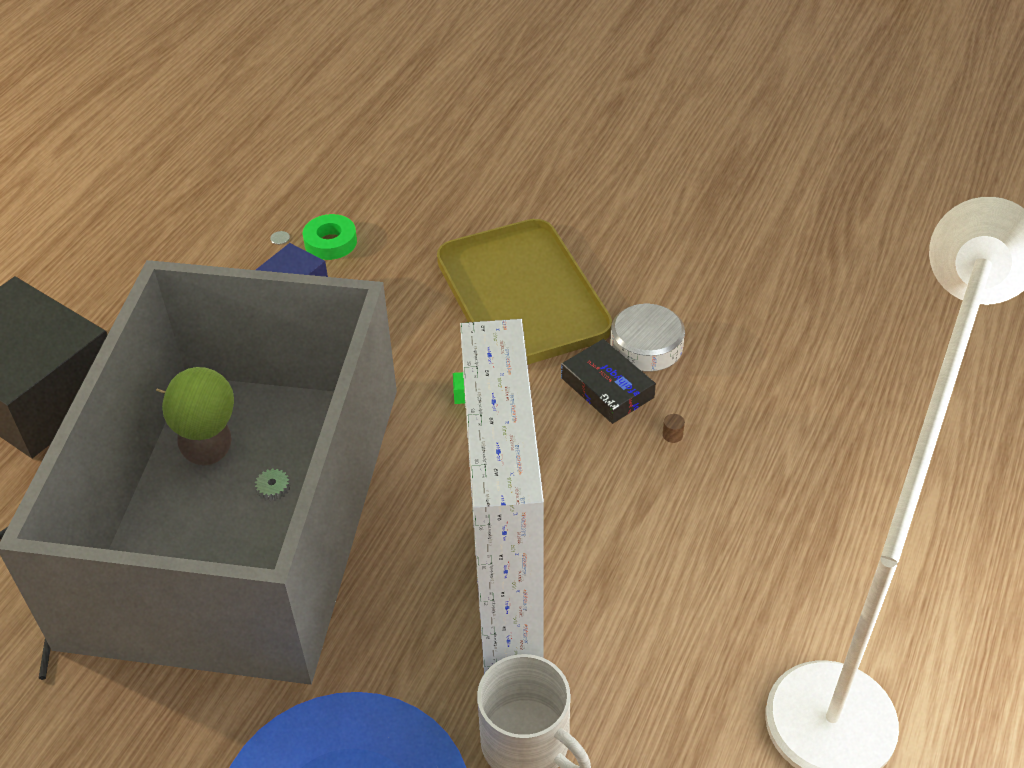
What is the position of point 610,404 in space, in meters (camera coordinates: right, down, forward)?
(0.109, 0.023, 1.401)

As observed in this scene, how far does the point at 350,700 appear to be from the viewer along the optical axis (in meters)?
1.167

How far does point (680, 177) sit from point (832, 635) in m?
0.717

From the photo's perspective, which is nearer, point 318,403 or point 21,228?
point 318,403

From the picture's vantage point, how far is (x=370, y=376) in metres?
1.316

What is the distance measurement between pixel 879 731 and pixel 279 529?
0.622 metres

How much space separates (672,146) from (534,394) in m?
0.502

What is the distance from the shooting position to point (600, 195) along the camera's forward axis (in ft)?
5.541

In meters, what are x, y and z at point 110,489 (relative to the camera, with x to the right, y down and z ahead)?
(-0.411, 0.108, 1.298)

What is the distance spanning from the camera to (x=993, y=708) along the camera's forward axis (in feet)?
3.846

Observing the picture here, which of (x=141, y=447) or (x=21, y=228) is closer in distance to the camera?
(x=141, y=447)

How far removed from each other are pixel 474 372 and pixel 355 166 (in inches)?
29.86

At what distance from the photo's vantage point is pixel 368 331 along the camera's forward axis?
4.222 feet

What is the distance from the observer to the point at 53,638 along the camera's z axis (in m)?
1.213

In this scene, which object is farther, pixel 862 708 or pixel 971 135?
pixel 971 135

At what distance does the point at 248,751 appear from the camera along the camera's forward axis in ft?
3.722

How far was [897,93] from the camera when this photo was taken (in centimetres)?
183.5
